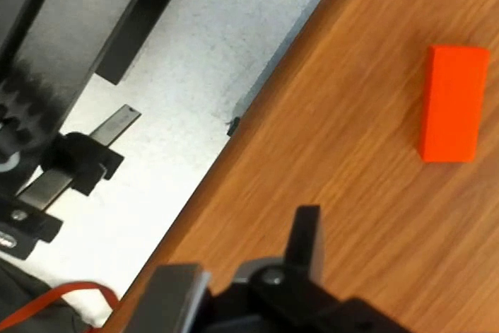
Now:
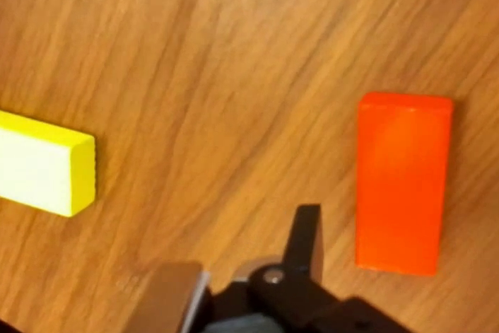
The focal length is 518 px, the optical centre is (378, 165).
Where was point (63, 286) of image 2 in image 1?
out of view
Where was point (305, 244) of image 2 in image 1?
on the gripper
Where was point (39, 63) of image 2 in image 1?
out of view
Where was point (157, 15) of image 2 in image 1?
out of view
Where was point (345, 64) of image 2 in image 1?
out of view
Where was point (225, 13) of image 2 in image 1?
out of view
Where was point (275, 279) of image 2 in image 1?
on the gripper
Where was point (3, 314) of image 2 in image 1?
out of view
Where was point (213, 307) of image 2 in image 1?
on the gripper
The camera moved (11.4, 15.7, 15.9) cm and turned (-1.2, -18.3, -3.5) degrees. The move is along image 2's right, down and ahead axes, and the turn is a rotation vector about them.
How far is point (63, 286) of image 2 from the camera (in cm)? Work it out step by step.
In image 1: out of view, so can't triangulate
Depth by eye ≈ 23.5 cm
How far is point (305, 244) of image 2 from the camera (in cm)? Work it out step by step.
In image 1: it moves with the camera, so can't triangulate
Depth by eye ≈ 13.1 cm
